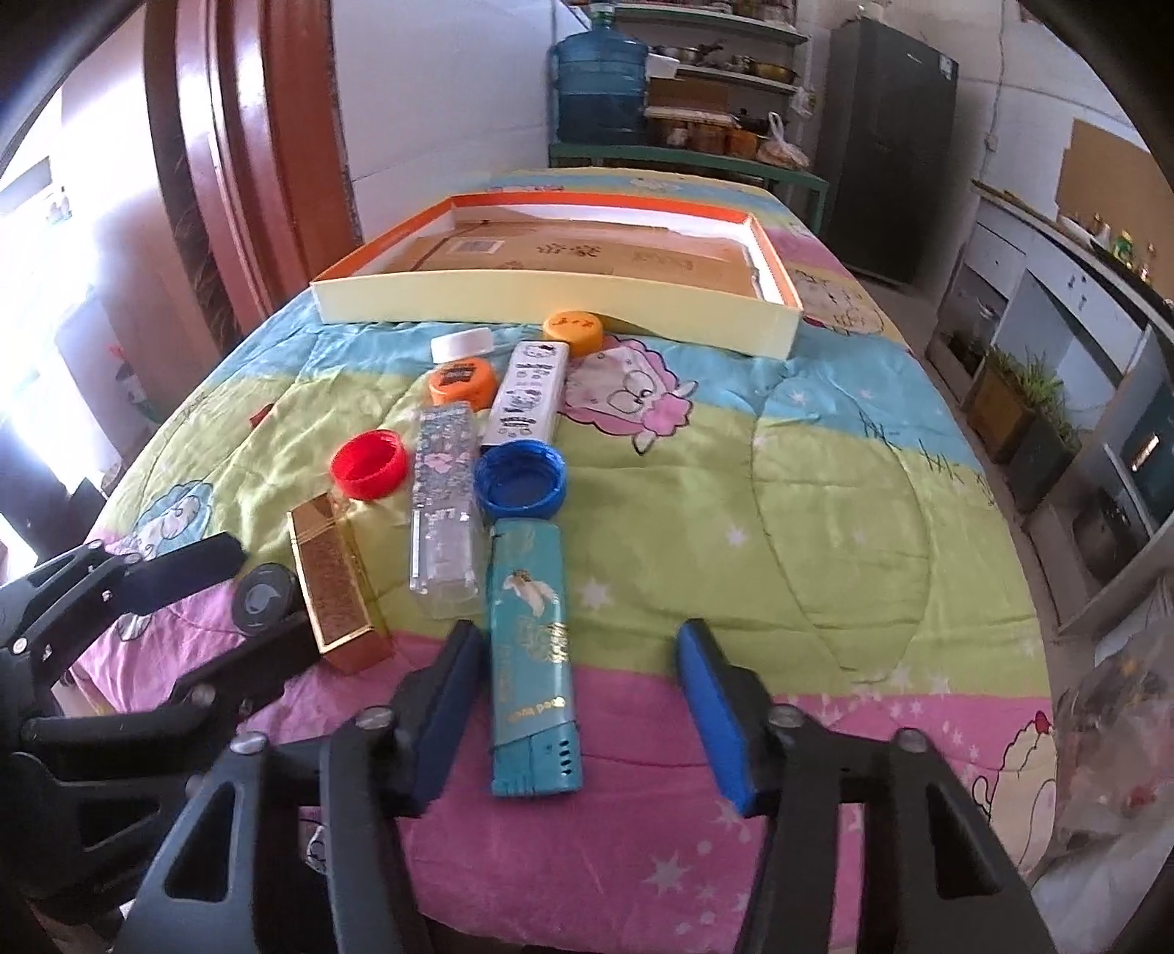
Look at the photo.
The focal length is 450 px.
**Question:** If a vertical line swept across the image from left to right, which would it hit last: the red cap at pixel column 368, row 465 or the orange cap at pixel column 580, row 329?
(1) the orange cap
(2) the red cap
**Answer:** (1)

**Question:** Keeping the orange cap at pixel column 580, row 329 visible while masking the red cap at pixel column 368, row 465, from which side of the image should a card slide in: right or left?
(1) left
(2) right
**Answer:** (1)

